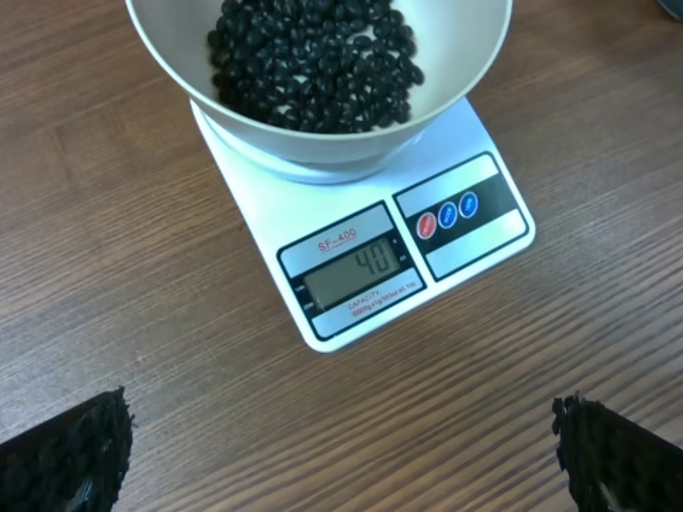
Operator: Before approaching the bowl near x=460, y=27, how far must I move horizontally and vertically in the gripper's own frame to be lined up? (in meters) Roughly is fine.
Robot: 0.05 to the right and 0.07 up
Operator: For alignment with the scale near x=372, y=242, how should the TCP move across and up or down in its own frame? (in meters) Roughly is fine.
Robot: 0.01 to the right and 0.03 down
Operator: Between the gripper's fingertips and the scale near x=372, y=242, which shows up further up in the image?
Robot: the scale near x=372, y=242
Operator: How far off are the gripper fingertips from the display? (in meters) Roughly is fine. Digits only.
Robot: 0.16
